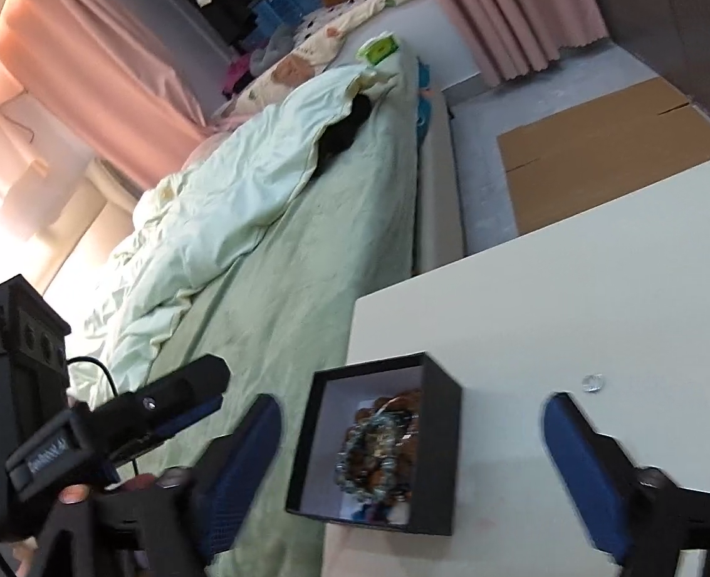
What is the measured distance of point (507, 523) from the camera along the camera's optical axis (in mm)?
194

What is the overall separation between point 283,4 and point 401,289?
265.9 centimetres

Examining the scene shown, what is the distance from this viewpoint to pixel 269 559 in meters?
0.29

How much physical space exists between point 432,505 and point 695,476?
160 millimetres

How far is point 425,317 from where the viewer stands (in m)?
0.35

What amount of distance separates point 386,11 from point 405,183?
118.1 cm

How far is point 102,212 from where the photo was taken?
81.31 inches

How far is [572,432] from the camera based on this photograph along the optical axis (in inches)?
3.06

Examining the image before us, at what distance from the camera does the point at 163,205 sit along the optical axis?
1428mm

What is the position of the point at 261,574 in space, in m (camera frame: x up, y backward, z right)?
(-0.267, -0.285, -0.100)

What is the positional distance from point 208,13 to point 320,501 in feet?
7.83

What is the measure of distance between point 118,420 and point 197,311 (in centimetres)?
70.2

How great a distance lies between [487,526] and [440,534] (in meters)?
0.03

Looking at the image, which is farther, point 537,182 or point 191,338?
point 537,182

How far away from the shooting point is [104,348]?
106.1 cm

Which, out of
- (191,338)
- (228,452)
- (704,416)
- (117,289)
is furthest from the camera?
(117,289)

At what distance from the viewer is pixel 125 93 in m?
1.66

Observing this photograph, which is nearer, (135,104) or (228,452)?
(228,452)

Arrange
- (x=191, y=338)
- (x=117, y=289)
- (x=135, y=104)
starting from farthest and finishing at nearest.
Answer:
(x=135, y=104) > (x=117, y=289) > (x=191, y=338)

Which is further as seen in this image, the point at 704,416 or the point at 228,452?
the point at 704,416

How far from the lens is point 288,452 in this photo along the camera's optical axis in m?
0.36

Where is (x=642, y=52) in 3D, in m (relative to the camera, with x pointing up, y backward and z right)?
(0.894, -0.923, 1.010)

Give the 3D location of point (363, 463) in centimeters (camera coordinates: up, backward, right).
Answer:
(-12.6, -25.9, 0.3)
